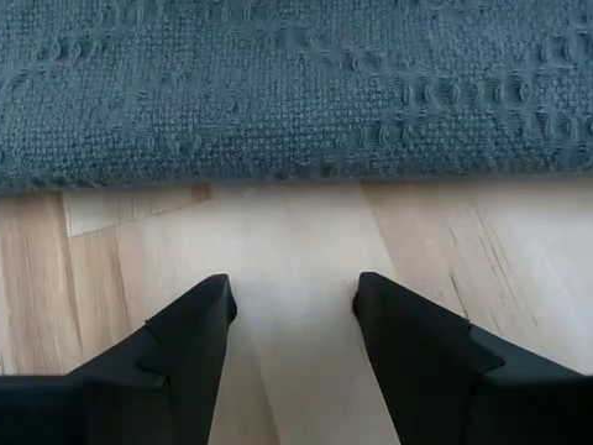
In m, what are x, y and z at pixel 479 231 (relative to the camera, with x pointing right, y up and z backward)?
(0.057, -0.003, -0.130)

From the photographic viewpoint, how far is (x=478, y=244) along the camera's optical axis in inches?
5.05

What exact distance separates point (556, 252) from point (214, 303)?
108 millimetres

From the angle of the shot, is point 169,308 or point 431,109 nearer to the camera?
point 169,308

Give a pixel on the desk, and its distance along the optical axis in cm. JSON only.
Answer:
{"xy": [458, 235], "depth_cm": 12.9}

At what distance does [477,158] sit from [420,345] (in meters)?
0.067

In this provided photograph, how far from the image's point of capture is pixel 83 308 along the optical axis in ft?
0.373

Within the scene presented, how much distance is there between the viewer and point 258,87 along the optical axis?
0.121m

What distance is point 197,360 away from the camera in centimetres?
7.0

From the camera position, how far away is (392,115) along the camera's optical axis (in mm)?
118

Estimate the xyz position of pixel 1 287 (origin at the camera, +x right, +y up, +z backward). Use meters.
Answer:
(-0.090, -0.020, -0.114)

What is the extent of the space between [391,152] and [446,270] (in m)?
0.039

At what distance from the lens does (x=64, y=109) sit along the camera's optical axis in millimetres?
116

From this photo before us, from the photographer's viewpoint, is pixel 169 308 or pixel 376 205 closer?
pixel 169 308

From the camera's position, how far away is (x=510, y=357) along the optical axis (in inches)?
2.59

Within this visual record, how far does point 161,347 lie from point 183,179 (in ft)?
0.214

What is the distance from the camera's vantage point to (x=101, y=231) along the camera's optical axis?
123 mm
